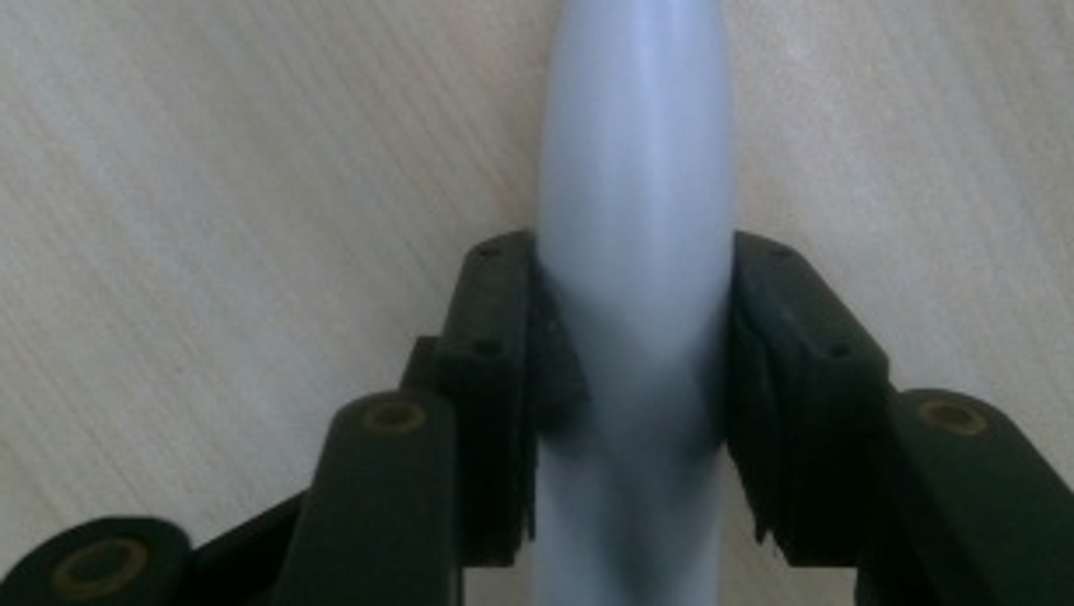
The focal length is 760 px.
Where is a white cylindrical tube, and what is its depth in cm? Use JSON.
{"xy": [634, 218], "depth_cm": 7.9}
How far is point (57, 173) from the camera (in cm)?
11.0
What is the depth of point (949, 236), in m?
0.112
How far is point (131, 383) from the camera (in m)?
0.116
